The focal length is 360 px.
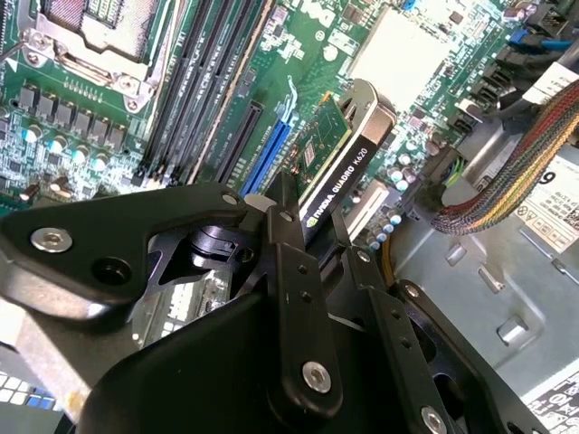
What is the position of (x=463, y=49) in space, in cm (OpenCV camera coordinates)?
(10.6, -10.1, 21.5)

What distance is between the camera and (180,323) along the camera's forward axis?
0.751 ft

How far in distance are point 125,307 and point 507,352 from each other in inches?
7.07

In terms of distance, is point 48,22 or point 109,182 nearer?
point 48,22

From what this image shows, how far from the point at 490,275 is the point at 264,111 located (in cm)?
16.3

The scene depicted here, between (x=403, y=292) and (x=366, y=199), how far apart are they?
145mm

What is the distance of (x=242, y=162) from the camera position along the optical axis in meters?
0.243

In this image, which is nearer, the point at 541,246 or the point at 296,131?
the point at 541,246

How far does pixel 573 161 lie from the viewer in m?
0.180

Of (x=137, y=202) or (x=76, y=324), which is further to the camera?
(x=137, y=202)

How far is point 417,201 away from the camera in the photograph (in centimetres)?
20.9

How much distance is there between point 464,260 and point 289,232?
6.03 inches

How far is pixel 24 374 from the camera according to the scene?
70 mm

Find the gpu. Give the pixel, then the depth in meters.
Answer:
(336,158), 0.124 meters

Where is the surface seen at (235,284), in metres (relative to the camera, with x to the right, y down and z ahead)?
(-0.016, 0.021, 0.110)

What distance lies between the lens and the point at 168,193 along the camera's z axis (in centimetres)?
9.6

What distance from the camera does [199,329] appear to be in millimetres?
70

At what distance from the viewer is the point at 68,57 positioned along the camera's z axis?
0.661 ft
